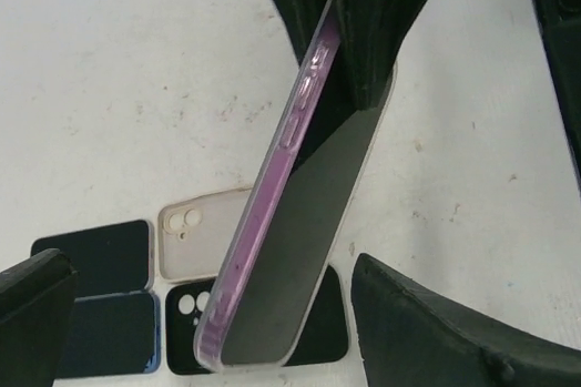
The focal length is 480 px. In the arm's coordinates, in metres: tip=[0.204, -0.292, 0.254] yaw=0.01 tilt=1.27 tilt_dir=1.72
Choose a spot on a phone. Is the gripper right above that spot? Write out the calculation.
Phone: at (303, 256)
Spot straight below the gripper: (228, 270)
Error right in the picture ≈ 0.016 m
Error up in the picture ≈ 0.012 m
Picture right, in the arm's axes = (cos(yaw), sin(yaw)) = (cos(0.01), sin(0.01)) = (1.000, 0.010)
Picture up, in the arm's axes = (-sin(yaw), cos(yaw)) = (-0.010, 1.000)
Move = error right × picture right + error up × picture up = 0.016 × (1.000, 0.010) + 0.012 × (-0.010, 1.000) = (0.016, 0.012) m
Goal = tip + move = (0.204, -0.292) + (0.016, 0.012) = (0.220, -0.280) m
Distance to move = √(0.016² + 0.012²) = 0.02000 m
Lined up (within 0.02 m)? 0.02000 ≥ 0.02, so no
